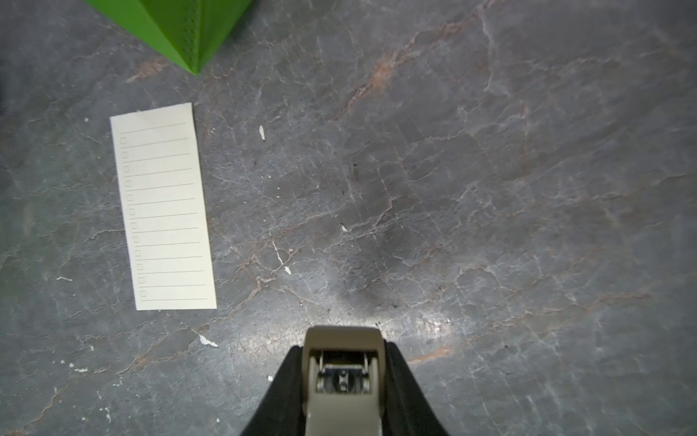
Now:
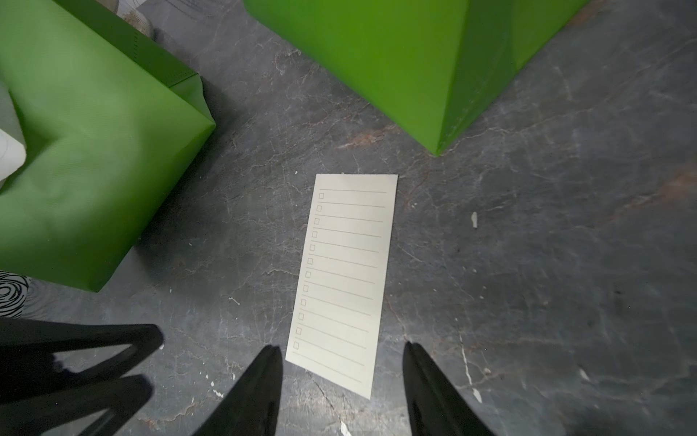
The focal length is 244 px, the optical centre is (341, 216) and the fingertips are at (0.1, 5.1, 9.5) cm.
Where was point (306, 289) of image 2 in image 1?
[136, 240]
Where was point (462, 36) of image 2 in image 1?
out of view
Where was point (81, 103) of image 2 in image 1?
out of view
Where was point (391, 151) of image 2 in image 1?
[179, 78]
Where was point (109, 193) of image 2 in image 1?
out of view
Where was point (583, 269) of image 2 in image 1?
[335, 153]
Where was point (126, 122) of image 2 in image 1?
out of view
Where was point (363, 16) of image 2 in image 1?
out of view
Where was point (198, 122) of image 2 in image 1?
out of view
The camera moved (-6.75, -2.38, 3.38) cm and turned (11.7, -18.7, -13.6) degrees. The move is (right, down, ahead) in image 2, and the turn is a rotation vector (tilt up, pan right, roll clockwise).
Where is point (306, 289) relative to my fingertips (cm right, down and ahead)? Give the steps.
Same point in image 1: (136, 240)
Lens distortion: small
With the camera's turn undone = (136, 240) rotated by (-11.7, 18.7, 13.6) degrees = (238, 249)
Shift in x = 238 - 306 = -68 px
Pixels from centre = 238 - 341 = -103 px
Depth = (focal length * move right - pixels from centre * move ahead) / shift = (244 * (-6.75) - (-103) * 3.38) / (-68) = (-1647 - (-348.14)) / (-68) = -1298.86 / (-68) = 19.1 cm
Right of the camera ~ -2.7 cm
Down from the camera ~ 5.3 cm
From the fingertips = (right, down, depth) - fingertips = (-2.7, 5.3, 19.1) - (0.1, 5.1, 9.5) = (-2.8, 0.2, 9.6) cm
Would closing now pinch that exact spot? no
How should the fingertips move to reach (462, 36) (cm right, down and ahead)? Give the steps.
Same point in image 1: out of view, so can't triangulate
Depth by eye ~ 7.8 cm
Right of the camera ~ 3.9 cm
Down from the camera ~ -5.4 cm
From the fingertips = (right, down, depth) - fingertips = (3.9, -5.4, 7.8) - (0.1, 5.1, 9.5) = (3.8, -10.5, -1.7) cm
Would closing now pinch that exact spot? no
